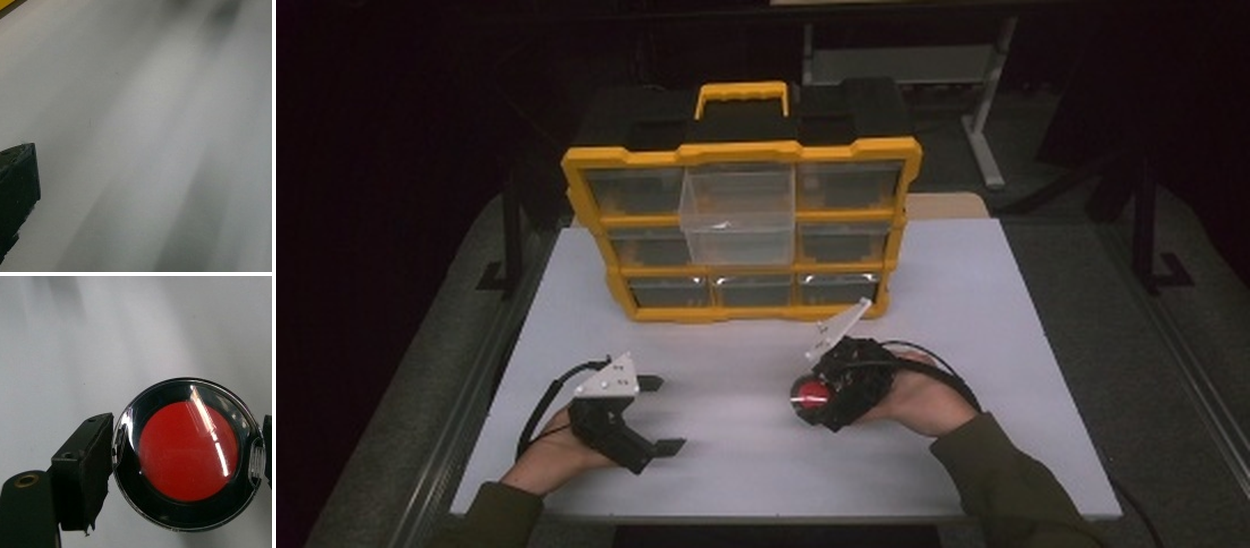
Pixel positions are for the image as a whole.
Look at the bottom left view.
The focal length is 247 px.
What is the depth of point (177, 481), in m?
0.080
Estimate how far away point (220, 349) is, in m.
0.178
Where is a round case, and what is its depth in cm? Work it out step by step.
Pixel: (189, 453)
Endpoints: (188, 378), (188, 530)
Span in pixels = 530 - 378 = 152 px
Physical span ≈ 5.1 cm
Distance from the camera = focal length · physical span / span in pixels = 247 · 5.1 / 152 = 8.3 cm
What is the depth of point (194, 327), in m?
0.185
